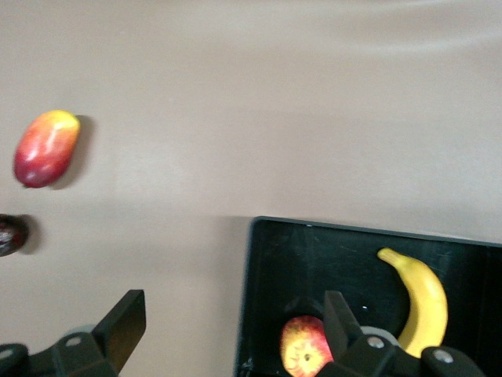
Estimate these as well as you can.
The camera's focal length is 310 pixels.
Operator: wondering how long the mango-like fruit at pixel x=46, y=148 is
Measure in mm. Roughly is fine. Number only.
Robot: 120
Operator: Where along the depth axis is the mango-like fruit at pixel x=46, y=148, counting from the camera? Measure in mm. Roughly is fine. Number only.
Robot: 410
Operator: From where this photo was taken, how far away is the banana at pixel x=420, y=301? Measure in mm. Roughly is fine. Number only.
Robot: 372
